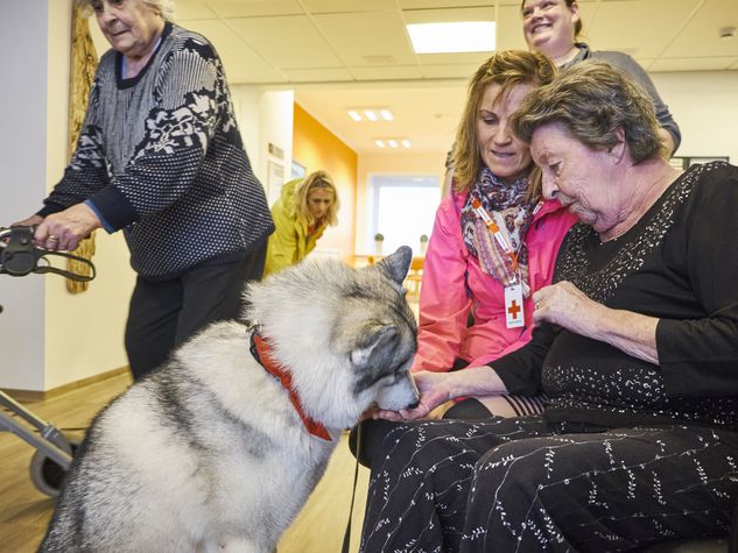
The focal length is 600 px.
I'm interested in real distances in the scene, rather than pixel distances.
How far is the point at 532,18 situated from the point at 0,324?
375cm

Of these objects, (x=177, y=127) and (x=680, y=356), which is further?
(x=177, y=127)

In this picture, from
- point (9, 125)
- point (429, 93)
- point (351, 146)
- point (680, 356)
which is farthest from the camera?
point (351, 146)

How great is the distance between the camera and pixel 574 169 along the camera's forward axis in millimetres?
1356

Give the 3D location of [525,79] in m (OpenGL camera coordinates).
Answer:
(0.44, 0.56, -1.72)

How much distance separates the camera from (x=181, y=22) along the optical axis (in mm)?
5483

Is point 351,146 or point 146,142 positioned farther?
point 351,146

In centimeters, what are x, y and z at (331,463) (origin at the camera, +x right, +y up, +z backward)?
(-19, -97, -310)

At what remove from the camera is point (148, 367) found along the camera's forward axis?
1.98 meters

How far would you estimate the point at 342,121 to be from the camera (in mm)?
11739

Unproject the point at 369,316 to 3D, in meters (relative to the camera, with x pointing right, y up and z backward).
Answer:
(0.00, -0.08, -1.23)

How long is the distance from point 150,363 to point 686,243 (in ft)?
5.25

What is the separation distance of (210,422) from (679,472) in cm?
89

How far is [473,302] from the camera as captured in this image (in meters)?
1.91

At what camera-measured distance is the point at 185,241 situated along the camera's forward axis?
1.84 metres

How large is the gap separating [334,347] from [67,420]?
3.03m

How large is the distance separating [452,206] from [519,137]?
17.9 inches

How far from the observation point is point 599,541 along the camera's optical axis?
104cm

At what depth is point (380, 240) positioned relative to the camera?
16203 mm

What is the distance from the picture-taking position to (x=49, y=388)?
4059 mm

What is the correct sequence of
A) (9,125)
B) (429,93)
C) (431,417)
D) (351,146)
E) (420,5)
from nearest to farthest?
(431,417) → (9,125) → (420,5) → (429,93) → (351,146)

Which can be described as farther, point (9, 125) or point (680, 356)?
point (9, 125)

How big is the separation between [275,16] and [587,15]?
2.60 m
